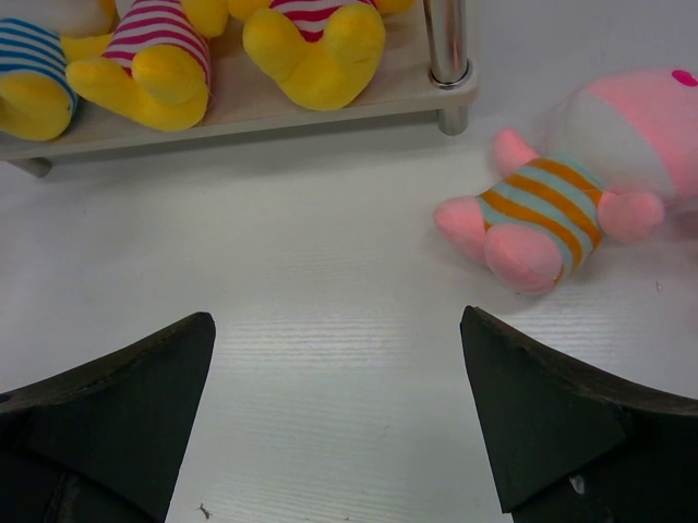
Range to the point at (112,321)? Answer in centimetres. Maybe 40.1 cm.
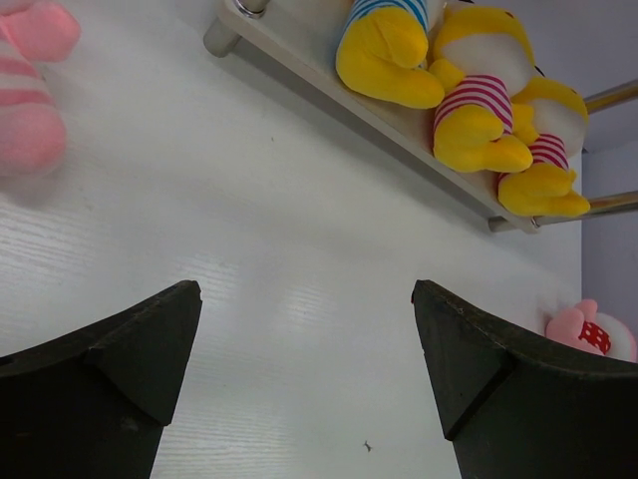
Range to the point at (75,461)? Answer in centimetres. Maybe 7.7 cm.
